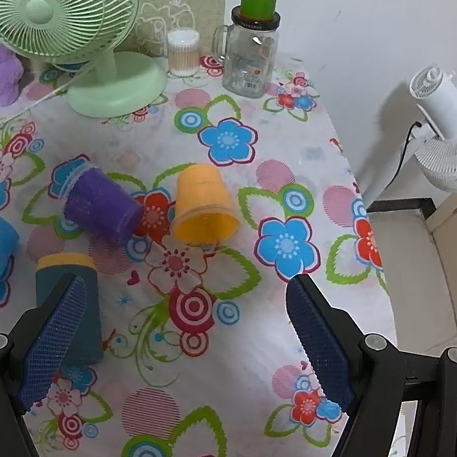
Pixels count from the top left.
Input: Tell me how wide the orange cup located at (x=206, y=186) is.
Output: 0.059 m
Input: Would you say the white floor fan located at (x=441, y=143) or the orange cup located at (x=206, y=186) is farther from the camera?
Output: the white floor fan
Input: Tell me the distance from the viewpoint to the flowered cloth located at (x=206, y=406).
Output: 0.253 m
